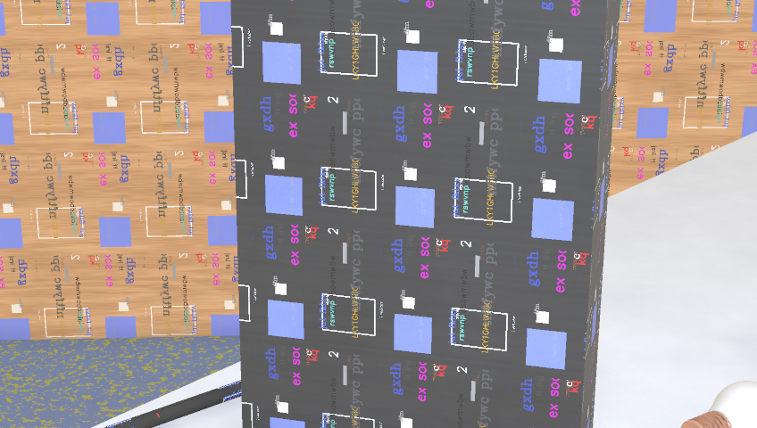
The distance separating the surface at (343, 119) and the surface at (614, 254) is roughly 14.2 inches.
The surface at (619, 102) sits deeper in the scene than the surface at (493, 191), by 92.3 inches.
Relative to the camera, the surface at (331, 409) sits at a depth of 24.1 inches.
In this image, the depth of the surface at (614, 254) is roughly 34.6 inches.
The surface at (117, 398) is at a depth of 107.2 inches.
